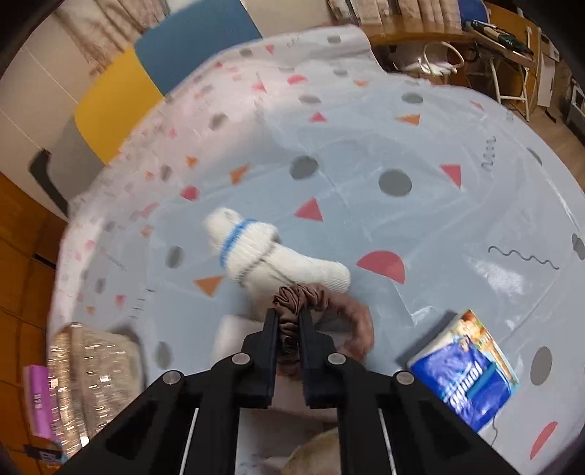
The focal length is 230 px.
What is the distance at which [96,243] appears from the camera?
391mm

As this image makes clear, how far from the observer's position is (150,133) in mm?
500

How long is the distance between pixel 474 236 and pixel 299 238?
15.1cm

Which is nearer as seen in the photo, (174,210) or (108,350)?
(108,350)

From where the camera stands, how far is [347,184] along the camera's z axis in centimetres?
19.6

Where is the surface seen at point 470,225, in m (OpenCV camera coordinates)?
(0.150, -0.024, 0.137)

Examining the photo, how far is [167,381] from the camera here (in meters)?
0.060

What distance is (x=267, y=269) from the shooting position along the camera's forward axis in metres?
0.160

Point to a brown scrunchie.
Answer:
(351, 317)

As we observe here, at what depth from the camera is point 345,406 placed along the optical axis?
5.4cm

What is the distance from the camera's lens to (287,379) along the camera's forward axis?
130mm

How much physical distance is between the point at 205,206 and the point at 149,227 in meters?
0.120

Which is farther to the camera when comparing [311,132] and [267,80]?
[267,80]

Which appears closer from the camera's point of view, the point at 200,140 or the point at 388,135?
the point at 388,135

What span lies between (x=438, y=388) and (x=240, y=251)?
0.157 meters

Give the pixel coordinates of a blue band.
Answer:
[233,238]

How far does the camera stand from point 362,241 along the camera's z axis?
170mm

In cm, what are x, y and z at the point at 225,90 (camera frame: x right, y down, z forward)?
(-11.1, -29.5, 30.9)

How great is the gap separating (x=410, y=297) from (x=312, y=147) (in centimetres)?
18.2
